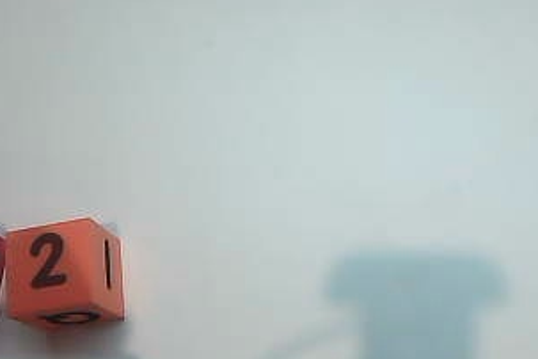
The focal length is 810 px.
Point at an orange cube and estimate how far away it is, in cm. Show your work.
Location: (64, 274)
Endpoints: (6, 271), (121, 271)
Span in the image = 121 - 6 = 115 px
Real span ≈ 6.6 cm
Distance = focal length * real span / span in the image = 810 * 6.6 / 115 = 46.5 cm
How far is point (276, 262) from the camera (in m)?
0.49
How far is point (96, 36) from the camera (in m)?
0.56
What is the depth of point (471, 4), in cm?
52.1
